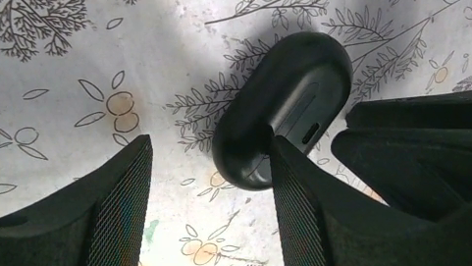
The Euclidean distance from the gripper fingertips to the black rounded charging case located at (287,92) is 0.031 m.
